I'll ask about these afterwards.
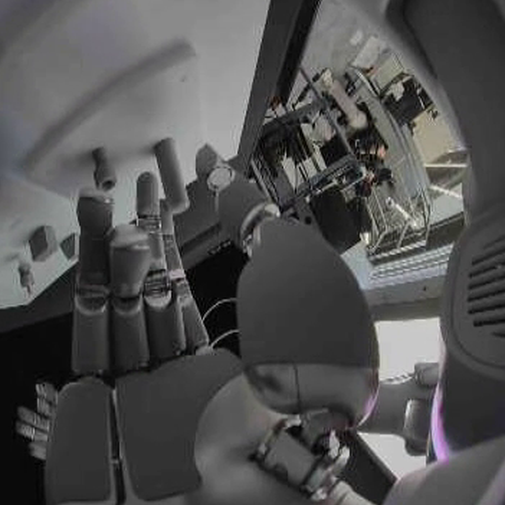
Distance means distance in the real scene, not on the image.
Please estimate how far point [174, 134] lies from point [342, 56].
approximately 228.5 cm

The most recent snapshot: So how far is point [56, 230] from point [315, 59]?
approximately 202.4 cm

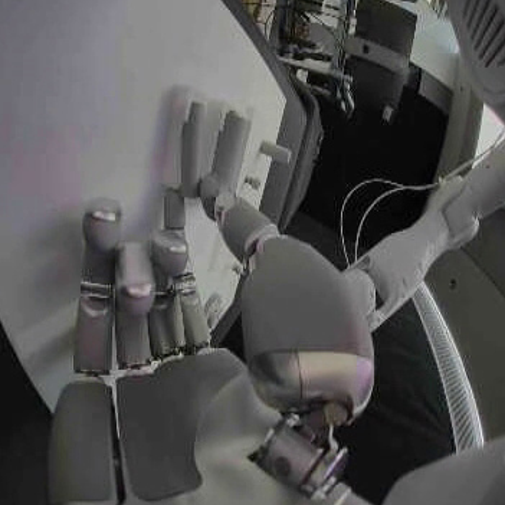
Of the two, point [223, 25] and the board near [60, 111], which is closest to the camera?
the board near [60, 111]

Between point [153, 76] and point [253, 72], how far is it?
approximately 13.9 cm

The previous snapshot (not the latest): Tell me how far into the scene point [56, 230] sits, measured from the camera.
approximately 10.5 cm

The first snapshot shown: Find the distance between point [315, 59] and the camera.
approximately 138.7 cm

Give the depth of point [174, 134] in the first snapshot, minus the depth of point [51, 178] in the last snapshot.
7.5 cm

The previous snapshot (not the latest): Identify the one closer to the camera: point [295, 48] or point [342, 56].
point [295, 48]

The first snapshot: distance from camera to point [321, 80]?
approximately 165.7 cm

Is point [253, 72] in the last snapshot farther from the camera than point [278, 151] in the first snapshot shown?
nope

